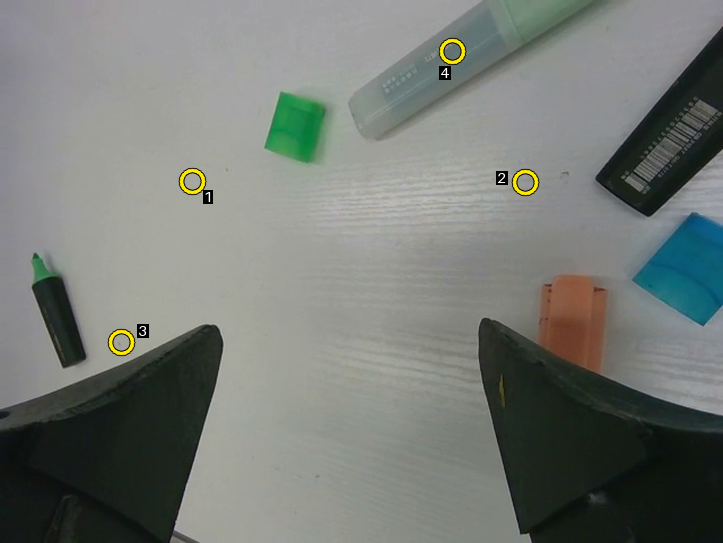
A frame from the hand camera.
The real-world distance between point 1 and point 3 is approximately 14.5 centimeters.
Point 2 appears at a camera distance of 18.4 centimeters.
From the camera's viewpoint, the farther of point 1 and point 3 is point 3.
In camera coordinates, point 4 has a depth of 18.1 centimeters.
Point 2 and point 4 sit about 6.1 centimeters from each other.
